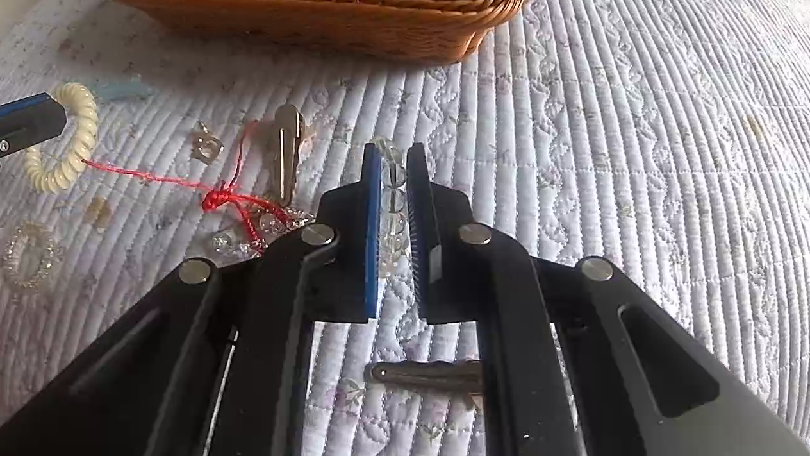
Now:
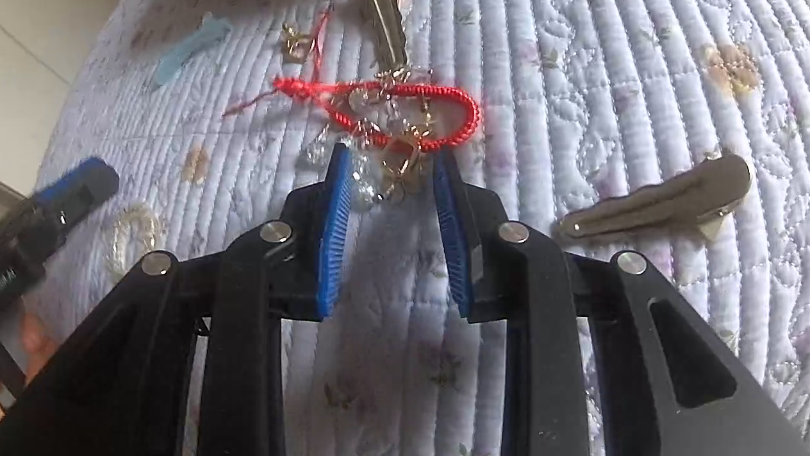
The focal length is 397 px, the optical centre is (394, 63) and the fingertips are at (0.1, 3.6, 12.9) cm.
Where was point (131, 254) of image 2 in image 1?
[26, 262]
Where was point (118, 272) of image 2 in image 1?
[10, 272]
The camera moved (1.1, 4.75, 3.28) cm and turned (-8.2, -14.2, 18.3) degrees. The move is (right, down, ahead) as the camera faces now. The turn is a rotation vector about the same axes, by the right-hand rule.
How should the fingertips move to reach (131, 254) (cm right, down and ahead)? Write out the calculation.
Same point in image 1: (26, 262)
Lens distortion: too large to triangulate
Depth: about 16.5 cm
Right of the camera: about -14.6 cm
Down from the camera: about 10.6 cm
From the fingertips = (right, down, depth) - fingertips = (-14.6, 10.6, 16.5) - (0.1, 3.6, 12.9) = (-14.7, 7.0, 3.6) cm
Would the fingertips close on that exact spot? no
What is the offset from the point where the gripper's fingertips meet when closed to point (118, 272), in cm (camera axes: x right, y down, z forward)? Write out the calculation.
Same point in image 1: (10, 272)
Lens distortion: too large to triangulate
Depth: about 16.2 cm
Right of the camera: about -15.8 cm
Down from the camera: about 12.0 cm
From the fingertips = (right, down, depth) - fingertips = (-15.8, 12.0, 16.2) - (0.1, 3.6, 12.9) = (-15.9, 8.4, 3.3) cm
Would the fingertips close on that exact spot? no
